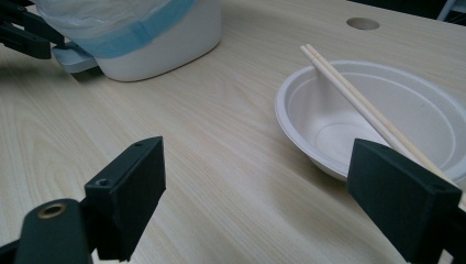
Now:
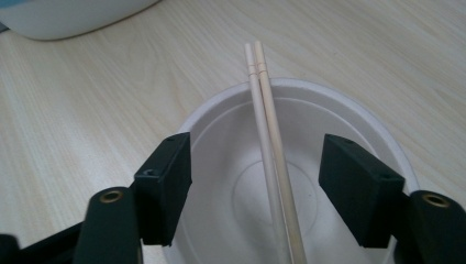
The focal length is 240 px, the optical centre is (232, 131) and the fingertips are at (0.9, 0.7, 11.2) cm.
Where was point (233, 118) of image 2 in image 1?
[306, 90]
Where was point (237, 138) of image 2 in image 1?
[309, 107]
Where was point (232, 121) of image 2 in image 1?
[305, 92]
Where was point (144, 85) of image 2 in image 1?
[219, 96]
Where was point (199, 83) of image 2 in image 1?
[260, 90]
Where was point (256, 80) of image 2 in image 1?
[319, 60]
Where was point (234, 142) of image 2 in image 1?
[307, 110]
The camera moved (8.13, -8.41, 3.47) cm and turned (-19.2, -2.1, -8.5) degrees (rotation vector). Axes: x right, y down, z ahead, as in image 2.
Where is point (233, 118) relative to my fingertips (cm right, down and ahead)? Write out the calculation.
Match in image 1: (306, 90)
Lens distortion: small
Without the rotation = (306, 90) rotated by (19.2, 2.1, 8.5) degrees = (338, 12)
Shift in y = 12 - 118 = -106 px
Pixels from centre = 12 - 131 = -119 px
Depth = (focal length × move down - pixels from centre × move ahead) / shift = (240 × (-8.41) - (-119) × 3.47) / (-106) = (-2018.4 - (-412.93)) / (-106) = -1605.47 / (-106) = 15.1 cm
Right of the camera = (x - centre x) × depth / focal length = (233 - 232) × 15.1 / 240 = 0.1 cm
Down from the camera = (y - centre y) × depth / focal length = (118 - 131) × 15.1 / 240 = -0.8 cm
Offset = (right, down, depth) - fingertips = (0.1, -0.8, 15.1) - (0.9, 0.7, 11.2) = (-0.8, -1.5, 3.9) cm
Between the fingers? no
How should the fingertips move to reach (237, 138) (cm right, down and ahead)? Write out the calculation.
Match in image 1: (309, 107)
Lens distortion: small
Without the rotation = (309, 107) rotated by (19.2, 2.1, 8.5) degrees = (336, 33)
Shift in y = 33 - 138 = -105 px
Pixels from centre = 33 - 131 = -98 px
Depth = (focal length × move down - pixels from centre × move ahead) / shift = (240 × (-8.41) - (-98) × 3.47) / (-105) = (-2018.4 - (-340.06)) / (-105) = -1678.34 / (-105) = 16.0 cm
Right of the camera = (x - centre x) × depth / focal length = (237 - 232) × 16.0 / 240 = 0.3 cm
Down from the camera = (y - centre y) × depth / focal length = (138 - 131) × 16.0 / 240 = 0.5 cm
Offset = (right, down, depth) - fingertips = (0.3, 0.5, 16.0) - (0.9, 0.7, 11.2) = (-0.6, -0.2, 4.8) cm
Between the fingers? no
